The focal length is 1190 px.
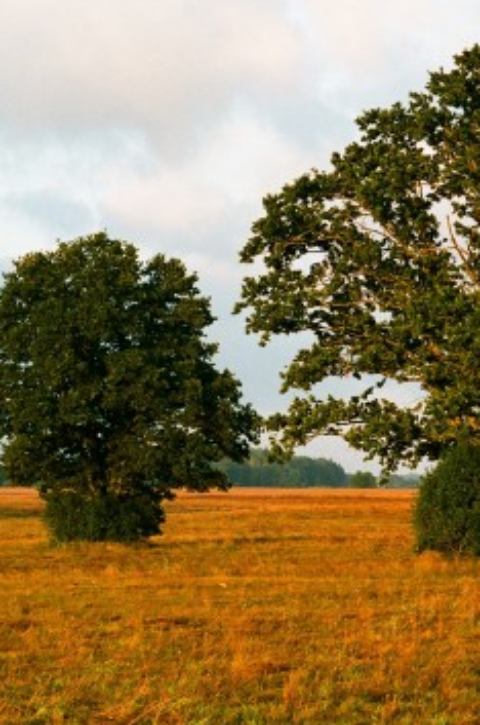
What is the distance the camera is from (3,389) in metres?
48.9

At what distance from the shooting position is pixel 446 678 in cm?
1741

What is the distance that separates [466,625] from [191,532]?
42130 mm

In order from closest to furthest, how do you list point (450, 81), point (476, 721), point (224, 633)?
point (476, 721) → point (224, 633) → point (450, 81)

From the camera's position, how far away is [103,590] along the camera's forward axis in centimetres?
3172

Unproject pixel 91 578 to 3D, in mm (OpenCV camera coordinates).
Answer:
(-4262, 6150, 35470)

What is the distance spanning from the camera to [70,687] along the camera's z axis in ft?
57.0

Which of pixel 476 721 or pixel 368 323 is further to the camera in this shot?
pixel 368 323

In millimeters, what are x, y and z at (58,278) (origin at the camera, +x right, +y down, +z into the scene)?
(-7424, -3473, 48970)

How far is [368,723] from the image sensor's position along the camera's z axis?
48.2 feet

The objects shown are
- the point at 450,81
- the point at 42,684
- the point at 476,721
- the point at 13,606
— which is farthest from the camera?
the point at 450,81

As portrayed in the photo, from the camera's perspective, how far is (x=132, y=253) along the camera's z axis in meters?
49.2

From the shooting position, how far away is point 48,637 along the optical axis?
22.7m

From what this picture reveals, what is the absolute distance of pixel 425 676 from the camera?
17.6 m

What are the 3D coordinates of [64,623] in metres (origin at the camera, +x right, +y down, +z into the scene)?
(-3.49, 5.17, 24.76)

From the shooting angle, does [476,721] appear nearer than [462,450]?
Yes

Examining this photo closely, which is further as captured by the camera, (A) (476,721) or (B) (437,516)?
(B) (437,516)

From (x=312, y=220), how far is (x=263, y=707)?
1022 inches

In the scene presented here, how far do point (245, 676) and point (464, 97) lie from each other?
25041 millimetres

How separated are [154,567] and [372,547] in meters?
12.8

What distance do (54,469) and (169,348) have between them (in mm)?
6858

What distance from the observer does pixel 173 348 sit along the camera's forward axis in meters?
48.0

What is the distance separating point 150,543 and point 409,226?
1900cm
